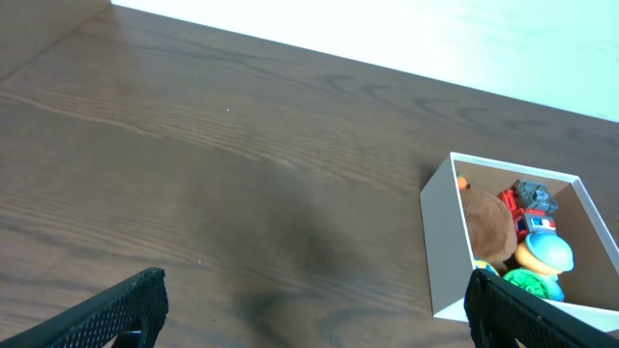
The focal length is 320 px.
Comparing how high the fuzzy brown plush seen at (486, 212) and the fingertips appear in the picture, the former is higher.
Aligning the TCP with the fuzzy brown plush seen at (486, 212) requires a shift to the right.
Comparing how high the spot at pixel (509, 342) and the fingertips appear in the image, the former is lower.
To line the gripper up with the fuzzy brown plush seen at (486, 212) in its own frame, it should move 21.5 cm right and 13.8 cm down.
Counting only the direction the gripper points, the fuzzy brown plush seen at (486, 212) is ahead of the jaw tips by 25.3 cm.
